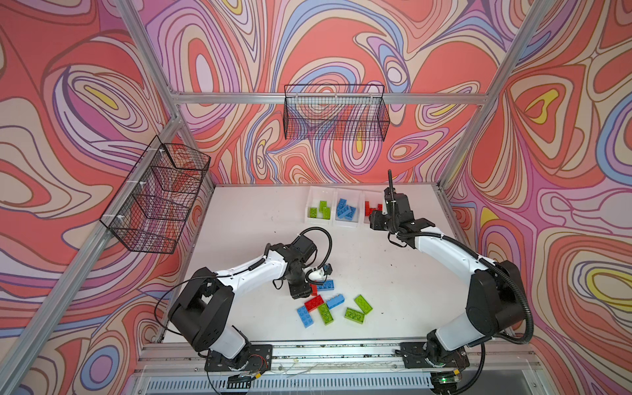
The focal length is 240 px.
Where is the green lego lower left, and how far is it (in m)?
(326, 211), 1.112 m
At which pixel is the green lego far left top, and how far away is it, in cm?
(324, 209), 111.8 cm
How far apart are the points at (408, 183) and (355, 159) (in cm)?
33.8
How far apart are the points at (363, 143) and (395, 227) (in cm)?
57.4
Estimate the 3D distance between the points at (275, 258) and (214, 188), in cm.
81.0
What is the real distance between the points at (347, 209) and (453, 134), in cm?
58.2
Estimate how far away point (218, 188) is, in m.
1.242
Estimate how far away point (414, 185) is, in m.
1.286
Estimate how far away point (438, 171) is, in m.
1.242
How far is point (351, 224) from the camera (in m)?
1.045
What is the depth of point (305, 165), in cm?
120.0
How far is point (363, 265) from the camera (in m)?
0.957
